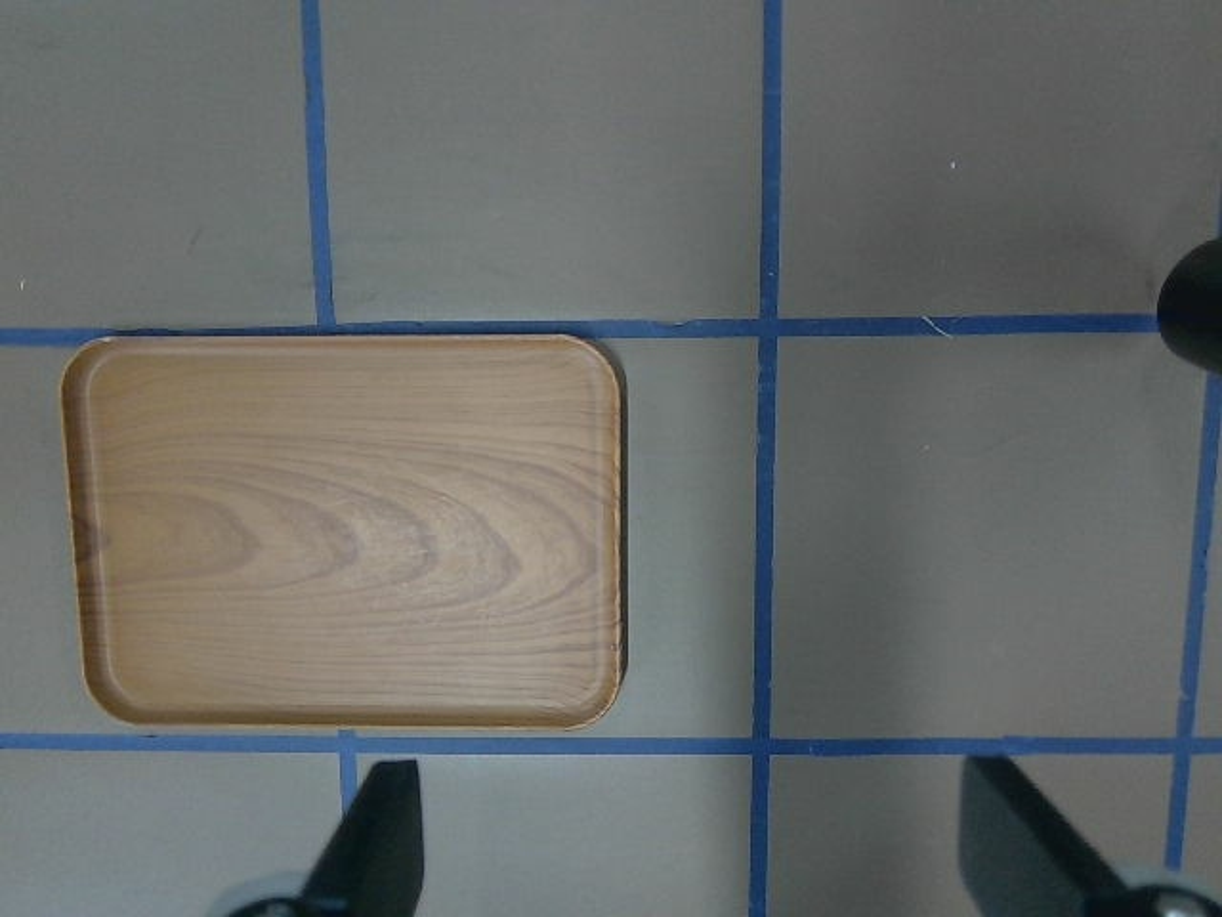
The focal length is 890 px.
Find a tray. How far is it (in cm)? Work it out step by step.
Location: (333, 530)
Edges: (73, 532), (619, 532)
Span in the image = 619 − 73 = 546 px
True span ≈ 31.2 cm
Depth = focal length × true span ÷ span in the image = 890 × 31.2 ÷ 546 = 50.9 cm
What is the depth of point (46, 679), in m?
0.52
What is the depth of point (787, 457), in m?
0.49
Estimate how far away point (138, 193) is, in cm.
48.3
